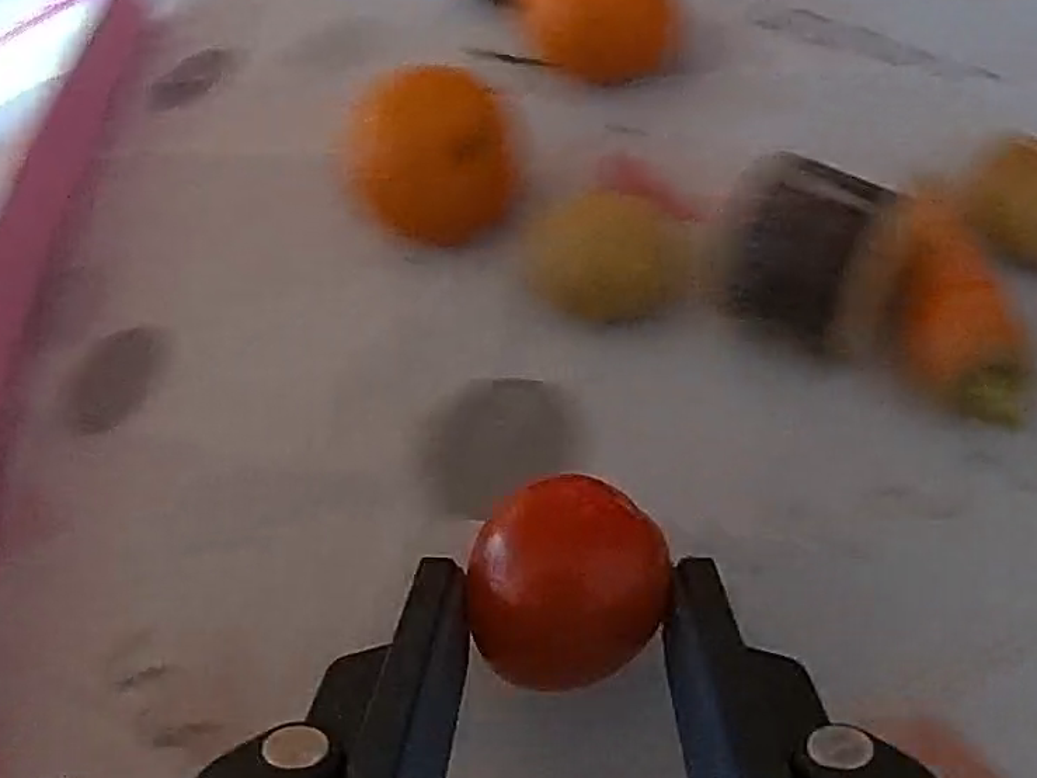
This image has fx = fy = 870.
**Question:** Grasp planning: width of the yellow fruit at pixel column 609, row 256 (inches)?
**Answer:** 1.2 inches

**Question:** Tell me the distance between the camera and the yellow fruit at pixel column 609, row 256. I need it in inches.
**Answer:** 6.2 inches

